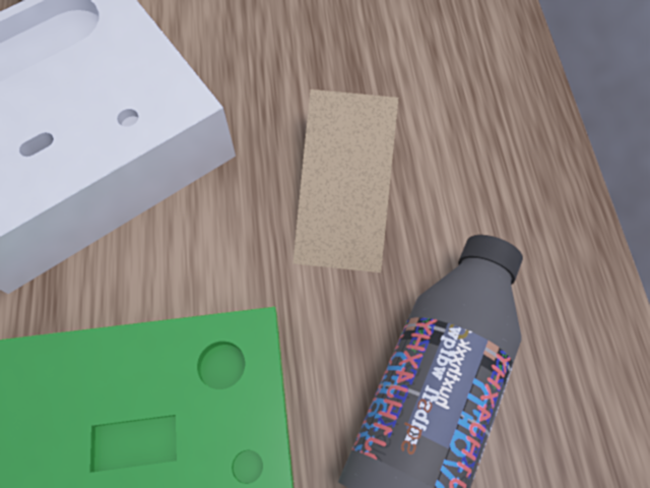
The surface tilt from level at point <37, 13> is 90 deg.
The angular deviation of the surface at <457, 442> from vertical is 66 deg.
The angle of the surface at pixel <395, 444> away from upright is 63 deg.
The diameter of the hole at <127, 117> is 11 millimeters.
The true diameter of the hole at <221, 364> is 24 millimeters.
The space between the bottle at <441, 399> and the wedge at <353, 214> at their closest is 33 millimeters.
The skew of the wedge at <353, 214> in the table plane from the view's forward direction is 4 deg.
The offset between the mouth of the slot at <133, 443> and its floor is 5 millimeters.
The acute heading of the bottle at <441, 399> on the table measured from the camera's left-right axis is 64 deg.
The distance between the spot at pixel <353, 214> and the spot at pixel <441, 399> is 119 millimeters.
